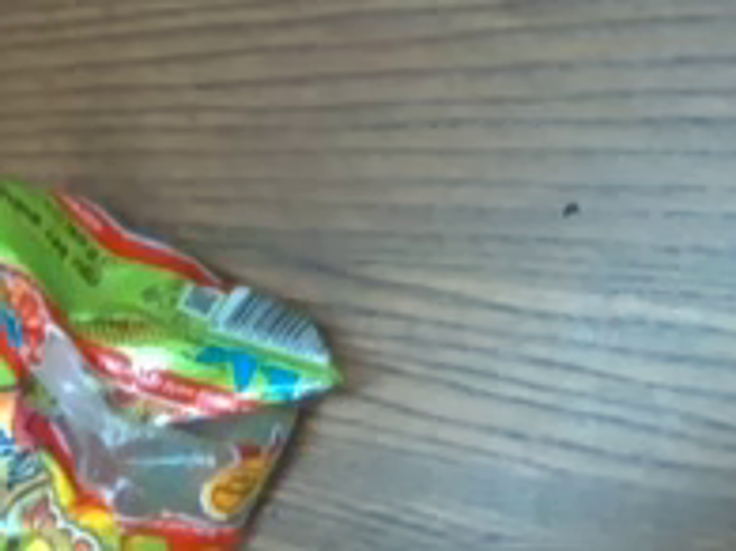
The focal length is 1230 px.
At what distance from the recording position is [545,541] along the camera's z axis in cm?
35.5

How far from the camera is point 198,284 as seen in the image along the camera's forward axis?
0.36 m

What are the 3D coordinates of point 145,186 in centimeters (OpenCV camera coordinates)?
(-7.4, -2.9, 40.0)

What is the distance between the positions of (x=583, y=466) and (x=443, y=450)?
0.134 feet

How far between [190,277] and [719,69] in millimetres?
166

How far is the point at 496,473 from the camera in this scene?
36.1 cm

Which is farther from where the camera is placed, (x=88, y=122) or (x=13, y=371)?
(x=88, y=122)

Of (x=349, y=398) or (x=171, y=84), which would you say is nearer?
(x=349, y=398)

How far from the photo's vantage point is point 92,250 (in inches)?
14.53

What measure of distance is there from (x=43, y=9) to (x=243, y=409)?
16.9 cm

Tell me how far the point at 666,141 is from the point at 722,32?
1.38 inches

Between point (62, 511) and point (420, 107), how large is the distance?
0.529ft

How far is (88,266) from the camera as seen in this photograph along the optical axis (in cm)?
36.4

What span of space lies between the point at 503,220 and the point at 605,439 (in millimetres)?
71

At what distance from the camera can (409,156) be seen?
37.9cm

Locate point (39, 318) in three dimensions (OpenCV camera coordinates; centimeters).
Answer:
(-9.4, 1.2, 34.4)

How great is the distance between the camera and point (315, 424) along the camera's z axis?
377 millimetres

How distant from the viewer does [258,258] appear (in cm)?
38.8

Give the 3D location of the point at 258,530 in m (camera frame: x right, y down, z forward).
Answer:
(-0.034, 0.079, 0.378)

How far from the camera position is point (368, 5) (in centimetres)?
38.8

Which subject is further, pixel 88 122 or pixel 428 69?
pixel 88 122
